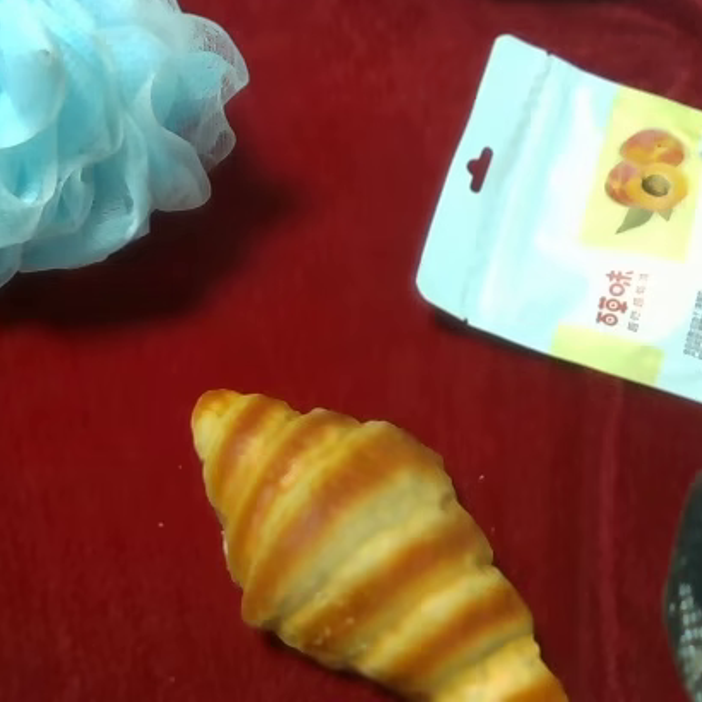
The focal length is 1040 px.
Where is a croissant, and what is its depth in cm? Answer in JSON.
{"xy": [367, 550], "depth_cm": 32.0}
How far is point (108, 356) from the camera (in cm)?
40.7
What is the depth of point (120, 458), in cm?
38.5
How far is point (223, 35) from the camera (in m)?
0.390
